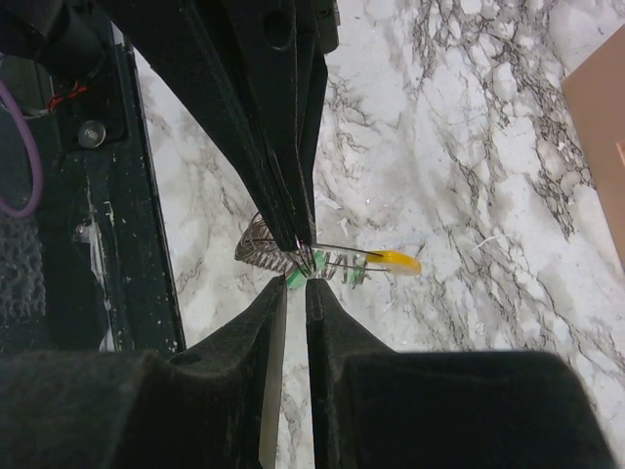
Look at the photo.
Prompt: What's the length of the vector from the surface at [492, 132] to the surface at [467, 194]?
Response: 6.8 centimetres.

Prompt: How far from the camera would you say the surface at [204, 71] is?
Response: 10.6 centimetres.

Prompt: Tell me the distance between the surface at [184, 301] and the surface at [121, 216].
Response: 11.1 centimetres.

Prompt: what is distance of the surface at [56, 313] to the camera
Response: 38.2 centimetres.

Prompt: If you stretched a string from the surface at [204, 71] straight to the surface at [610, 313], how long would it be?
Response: 40.2 centimetres.

